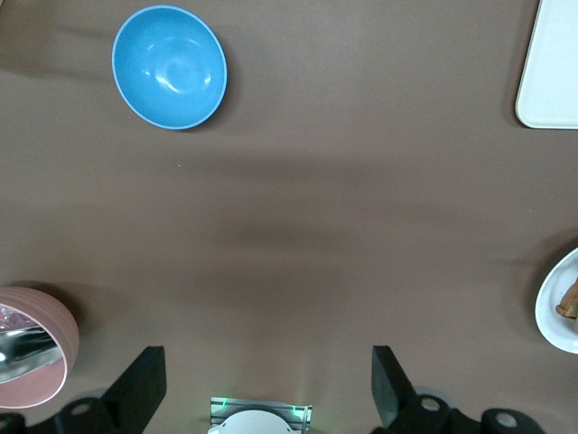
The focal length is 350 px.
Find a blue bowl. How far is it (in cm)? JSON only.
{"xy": [169, 65], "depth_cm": 44.2}
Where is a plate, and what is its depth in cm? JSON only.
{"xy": [556, 327], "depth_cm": 57.2}
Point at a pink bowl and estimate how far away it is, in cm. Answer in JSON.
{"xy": [34, 388], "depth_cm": 56.3}
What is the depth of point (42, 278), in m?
0.57
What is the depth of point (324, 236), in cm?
53.8
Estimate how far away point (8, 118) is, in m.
0.48
